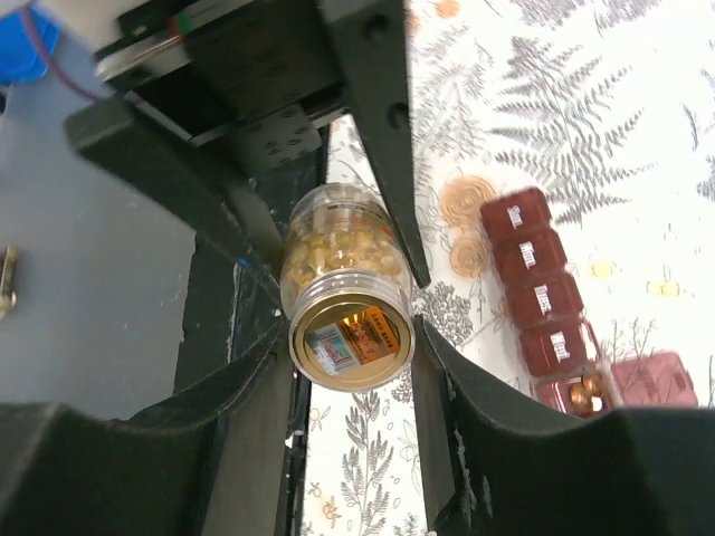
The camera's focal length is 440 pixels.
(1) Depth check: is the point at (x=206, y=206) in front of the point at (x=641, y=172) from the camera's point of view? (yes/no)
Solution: Yes.
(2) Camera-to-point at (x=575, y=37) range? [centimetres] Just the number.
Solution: 31.2
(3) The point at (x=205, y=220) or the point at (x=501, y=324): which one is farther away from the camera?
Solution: point at (x=501, y=324)
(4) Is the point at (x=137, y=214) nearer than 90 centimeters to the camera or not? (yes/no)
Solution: Yes.
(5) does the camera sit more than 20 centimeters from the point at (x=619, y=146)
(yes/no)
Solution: Yes.
